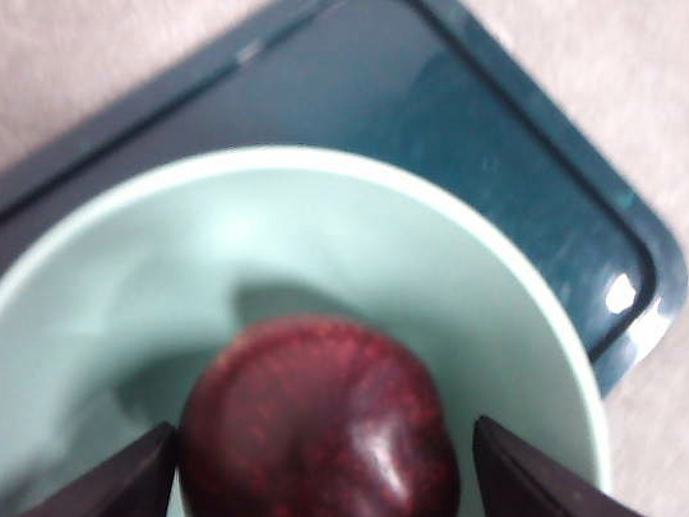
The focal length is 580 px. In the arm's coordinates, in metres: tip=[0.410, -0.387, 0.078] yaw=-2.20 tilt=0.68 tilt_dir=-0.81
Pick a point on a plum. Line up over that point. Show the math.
Plum: at (318, 464)
Going straight down, the gripper lands at: (332, 436)
Error right in the picture ≈ -0.006 m
Error up in the picture ≈ -0.007 m
Picture right, in the arm's axes = (cos(yaw), sin(yaw)) = (cos(-2.20), sin(-2.20)) = (-0.589, -0.808)
Picture up, in the arm's axes = (-sin(yaw), cos(yaw)) = (0.808, -0.589)
Move = error right · picture right + error up · picture up = -0.006 · (-0.589, -0.808) + (-0.007) · (0.808, -0.589) = (-0.002, 0.009) m
Goal = tip + move = (0.410, -0.387) + (-0.002, 0.009) = (0.408, -0.378) m
Length of the move = √((-0.002)² + 0.009²) = 0.009 m
Lined up to begin with (within 0.02 m)? 0.009 < 0.02, so yes
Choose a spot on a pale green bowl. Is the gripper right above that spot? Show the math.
Pale green bowl: at (292, 164)
Going straight down, the gripper lands at: (332, 436)
Error right in the picture ≈ -0.010 m
Error up in the picture ≈ 0.053 m
Picture right, in the arm's axes = (cos(yaw), sin(yaw)) = (cos(-2.20), sin(-2.20)) = (-0.589, -0.808)
Picture up, in the arm's axes = (-sin(yaw), cos(yaw)) = (0.808, -0.589)
Move = error right · picture right + error up · picture up = -0.010 · (-0.589, -0.808) + 0.053 · (0.808, -0.589) = (0.049, -0.023) m
Goal = tip + move = (0.410, -0.387) + (0.049, -0.023) = (0.459, -0.410) m
Length of the move = √(0.049² + (-0.023)²) = 0.054 m
Lined up (within 0.02 m)? 0.054 ≥ 0.02, so no
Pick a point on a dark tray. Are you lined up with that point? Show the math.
Dark tray: at (484, 118)
Going straight down, the gripper lands at: (332, 436)
Error right in the picture ≈ 0.059 m
Error up in the picture ≈ 0.108 m
Picture right, in the arm's axes = (cos(yaw), sin(yaw)) = (cos(-2.20), sin(-2.20)) = (-0.589, -0.808)
Picture up, in the arm's axes = (-sin(yaw), cos(yaw)) = (0.808, -0.589)
Move = error right · picture right + error up · picture up = 0.059 · (-0.589, -0.808) + 0.108 · (0.808, -0.589) = (0.053, -0.111) m
Goal = tip + move = (0.410, -0.387) + (0.053, -0.111) = (0.463, -0.498) m
Length of the move = √(0.053² + (-0.111)²) = 0.123 m
Lined up (within 0.02 m)? 0.123 ≥ 0.02, so no
